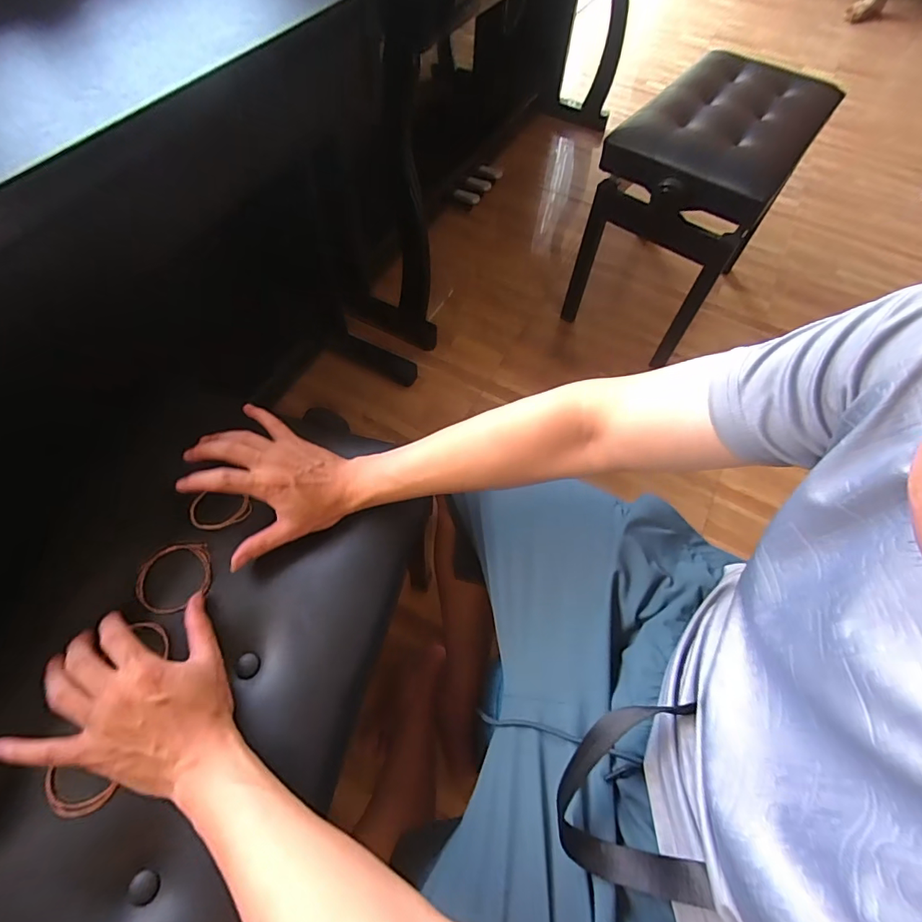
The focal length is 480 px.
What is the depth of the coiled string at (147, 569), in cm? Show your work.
Opposite edges: (136, 579), (211, 579)
True size ~ 7.2 cm
Size in pixels = 211 - 136 = 75 px
Depth = focal length * true size / size in pixels = 480 * 7.2 / 75 = 46.1 cm
